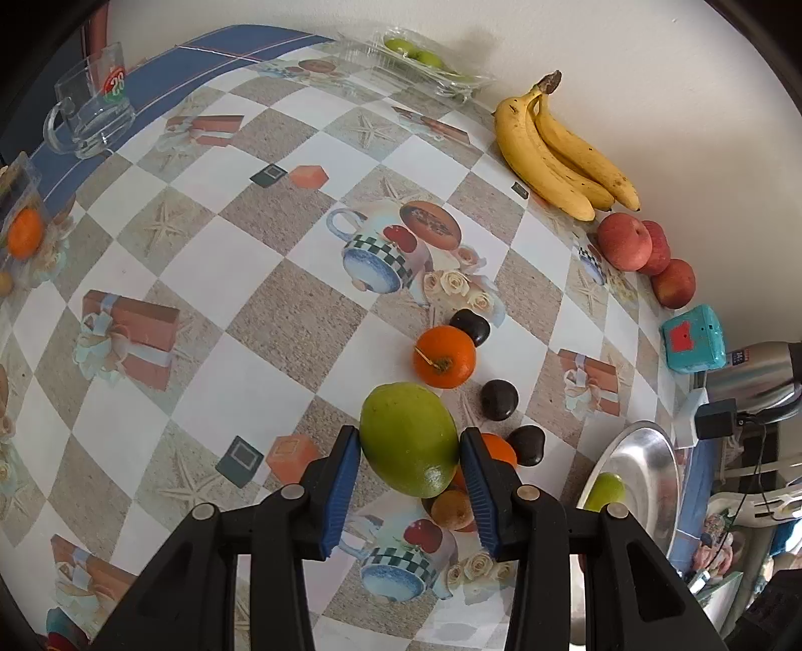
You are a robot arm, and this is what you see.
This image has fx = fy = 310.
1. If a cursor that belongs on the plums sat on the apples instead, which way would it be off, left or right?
Right
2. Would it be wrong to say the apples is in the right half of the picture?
No
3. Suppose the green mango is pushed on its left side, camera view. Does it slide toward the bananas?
Yes
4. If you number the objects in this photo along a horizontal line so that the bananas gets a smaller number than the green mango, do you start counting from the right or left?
Right
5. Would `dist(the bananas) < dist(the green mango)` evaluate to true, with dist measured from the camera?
No
